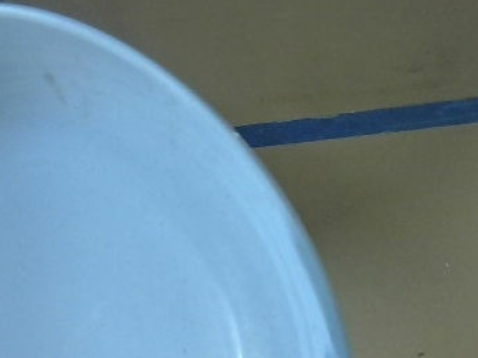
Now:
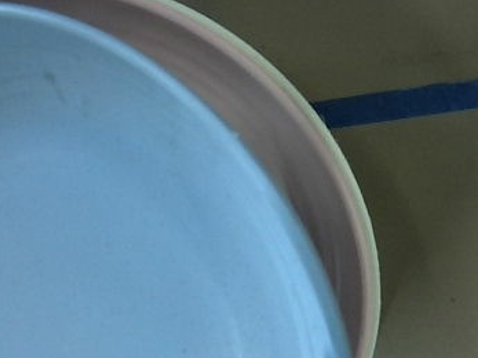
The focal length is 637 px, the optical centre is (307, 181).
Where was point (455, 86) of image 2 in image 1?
[319, 120]
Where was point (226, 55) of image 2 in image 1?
hidden
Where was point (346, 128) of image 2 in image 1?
hidden
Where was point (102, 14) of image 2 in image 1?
hidden
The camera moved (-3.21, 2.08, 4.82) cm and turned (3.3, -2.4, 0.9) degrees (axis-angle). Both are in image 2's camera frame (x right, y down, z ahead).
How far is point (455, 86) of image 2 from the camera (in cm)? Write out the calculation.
Same point in image 1: (319, 120)
Lens distortion: small
Corrected for the turn = (319, 120) rotated by (-3.3, 2.4, -0.9) degrees = (345, 156)
Parallax in x = 345 - 455 = -110 px
Pixels from centre = 345 - 307 = 38 px
Depth = (focal length * move right - pixels from centre * move ahead) / parallax = (637 * (-3.21) - 38 * 4.82) / (-110) = (-2044.77 - 183.16) / (-110) = -2227.93 / (-110) = 20.3 cm
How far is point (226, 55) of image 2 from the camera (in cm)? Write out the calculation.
Same point in image 1: hidden, so can't triangulate
Depth by eye: about 19.8 cm
